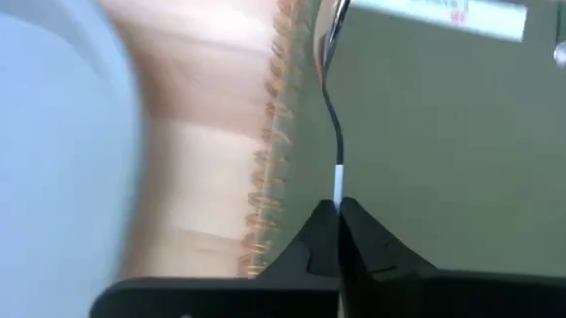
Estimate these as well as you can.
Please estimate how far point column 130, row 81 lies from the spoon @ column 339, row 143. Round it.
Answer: 3 in
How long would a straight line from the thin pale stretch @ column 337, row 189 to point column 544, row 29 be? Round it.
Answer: 4 in
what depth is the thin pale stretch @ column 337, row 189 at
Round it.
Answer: 5 in
